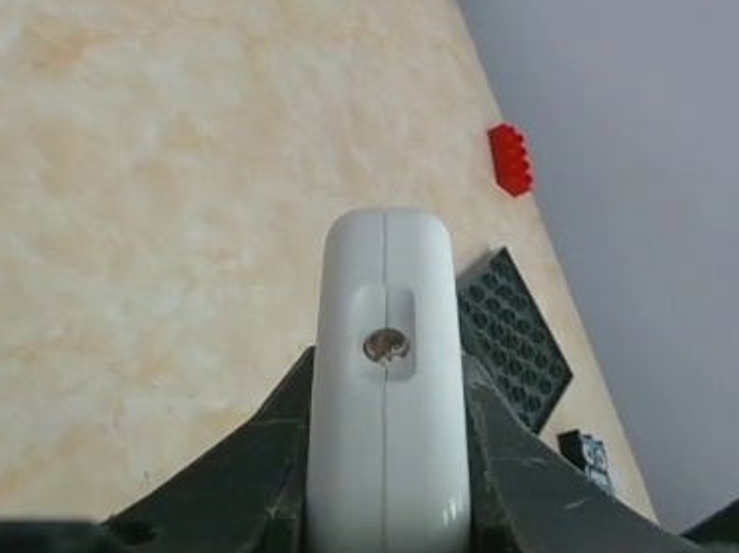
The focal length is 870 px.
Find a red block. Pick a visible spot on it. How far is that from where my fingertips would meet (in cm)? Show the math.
Where the fingertips would meet: pixel (389, 376), depth ≈ 14.9 cm
Red block: pixel (514, 174), depth ≈ 81.0 cm
Ahead = object depth - fingertip depth = 81.0 - 14.9 = 66.1 cm
Right of the fingertips ≈ 11.7 cm
Down from the fingertips ≈ -10.3 cm
Straight-line distance = sqrt(ahead^2 + right^2 + down^2) = sqrt(66.1^2 + 11.7^2 + (-10.3)^2) = 67.9 cm
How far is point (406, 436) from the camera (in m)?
0.09
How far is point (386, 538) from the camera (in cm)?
8.5
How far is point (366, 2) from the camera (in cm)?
72.3
